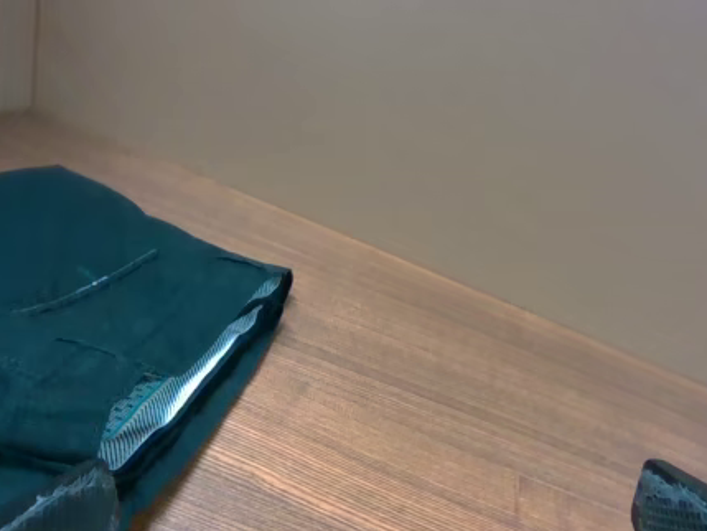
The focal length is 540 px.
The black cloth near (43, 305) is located 31 cm from the end effector's fingertips.
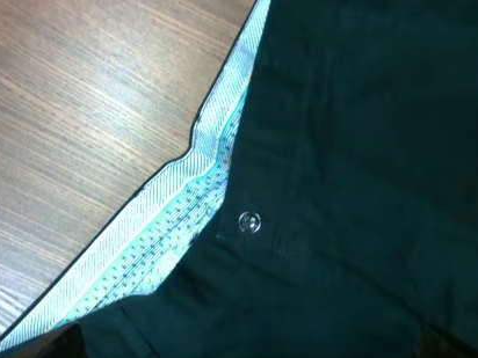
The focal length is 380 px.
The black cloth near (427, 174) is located 24 cm from the end effector's fingertips.
